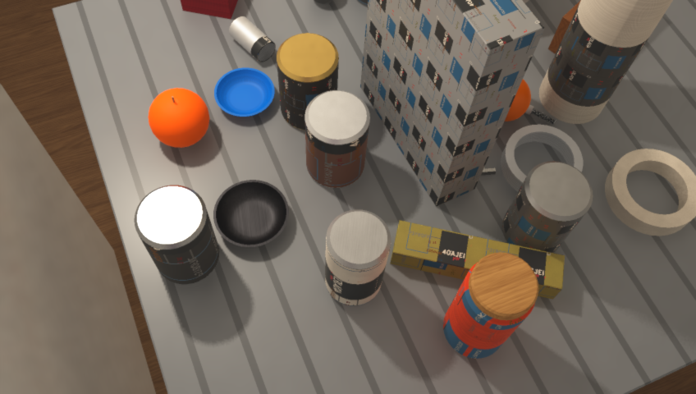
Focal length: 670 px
Guess how far the spot at column 422, row 80 is from the lens. Give it in m. Return JSON. Answer: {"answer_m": 0.724}
Can you tell if the can @ column 304, row 74 is more than 2m away from the camera? Return JSON. Answer: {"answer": false}
What distance separates the bowl @ column 250, row 213 from the camera? Give it in m. Return JSON. Answer: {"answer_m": 0.817}
Distance of the spot at column 553, row 89 from the lens? Give it in m. Return JSON. Answer: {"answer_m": 0.876}
If I'm looking through this camera, how far away is the spot at column 274, row 130? Give it in m. Return JSON. Answer: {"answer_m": 0.879}
